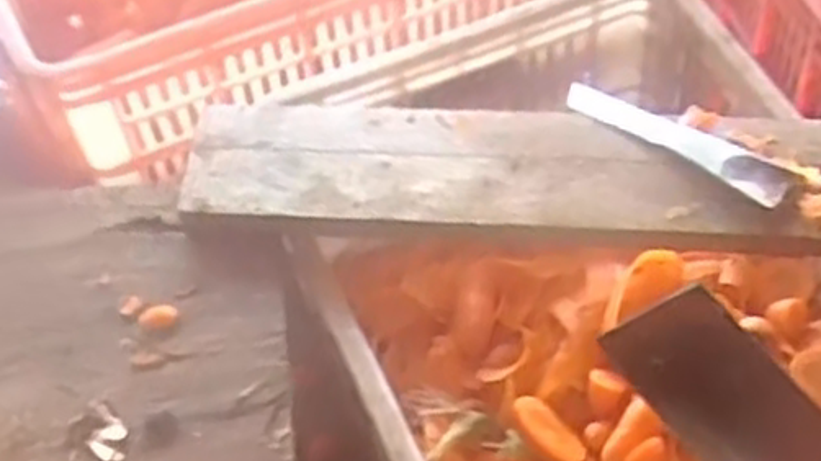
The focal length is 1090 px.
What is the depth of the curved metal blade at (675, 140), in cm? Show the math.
Edge pixels: (572, 84), (789, 194)
Physical span ≈ 15.8 cm
Span in the image = sqrt((789 - 572)^2 + (194 - 84)^2) = 243 px
Depth = focal length * physical span / span in the image = 1090 * 15.8 / 243 = 70.9 cm
